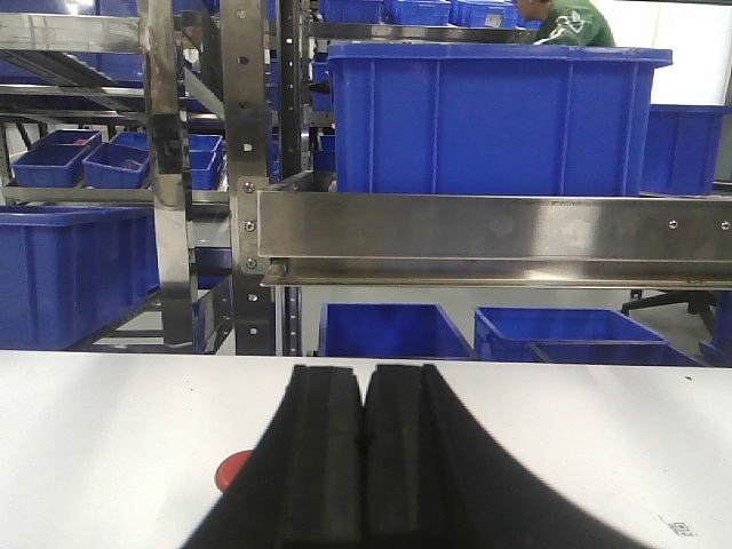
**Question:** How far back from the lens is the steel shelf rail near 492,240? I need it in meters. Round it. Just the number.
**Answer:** 0.60

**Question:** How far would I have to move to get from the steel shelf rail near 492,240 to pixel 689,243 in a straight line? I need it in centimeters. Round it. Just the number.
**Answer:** 21

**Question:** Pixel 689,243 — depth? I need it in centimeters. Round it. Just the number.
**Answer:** 60

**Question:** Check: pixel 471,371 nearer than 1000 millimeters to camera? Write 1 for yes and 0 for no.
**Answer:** 1

